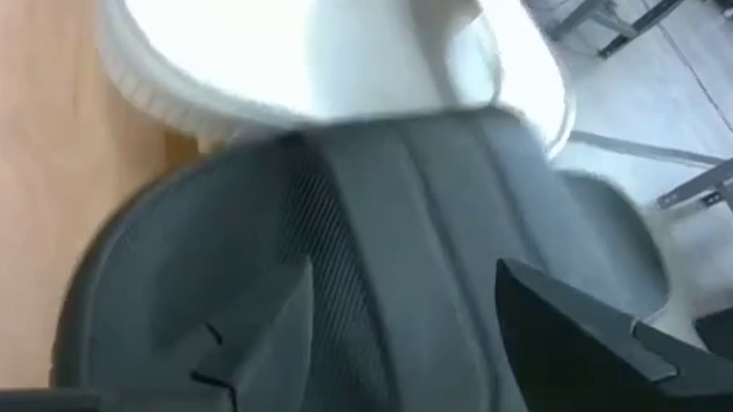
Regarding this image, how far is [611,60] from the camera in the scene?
3.352 metres

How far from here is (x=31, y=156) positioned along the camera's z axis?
18.3cm

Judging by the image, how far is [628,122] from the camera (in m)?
2.942

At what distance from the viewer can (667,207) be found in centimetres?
264.0

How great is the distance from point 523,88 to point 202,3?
0.125 meters

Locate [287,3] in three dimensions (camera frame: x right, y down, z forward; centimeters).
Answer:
(-2.9, -7.6, 18.6)

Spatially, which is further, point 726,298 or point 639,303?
point 726,298

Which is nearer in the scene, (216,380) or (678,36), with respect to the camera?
(216,380)

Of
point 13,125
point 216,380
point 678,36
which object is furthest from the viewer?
point 678,36

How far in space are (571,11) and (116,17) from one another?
362.0 centimetres

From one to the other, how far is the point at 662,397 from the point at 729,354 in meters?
2.586

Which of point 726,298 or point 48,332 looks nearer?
point 48,332

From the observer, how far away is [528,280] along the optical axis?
0.091m

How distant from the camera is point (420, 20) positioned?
0.734ft

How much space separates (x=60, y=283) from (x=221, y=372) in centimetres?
13.5

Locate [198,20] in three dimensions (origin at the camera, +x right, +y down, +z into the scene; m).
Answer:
(-0.052, -0.057, 0.154)

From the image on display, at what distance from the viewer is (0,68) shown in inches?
7.56

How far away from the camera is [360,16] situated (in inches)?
8.22

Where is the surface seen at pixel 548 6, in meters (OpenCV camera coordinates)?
(1.186, -1.296, 3.210)

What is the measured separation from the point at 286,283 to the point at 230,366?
0.096 feet

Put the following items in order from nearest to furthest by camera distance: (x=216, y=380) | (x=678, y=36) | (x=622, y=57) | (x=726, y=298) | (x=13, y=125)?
(x=216, y=380) < (x=13, y=125) < (x=726, y=298) < (x=622, y=57) < (x=678, y=36)

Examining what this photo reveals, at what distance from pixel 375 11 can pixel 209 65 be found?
0.314 ft

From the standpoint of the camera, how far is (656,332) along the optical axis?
0.070 meters
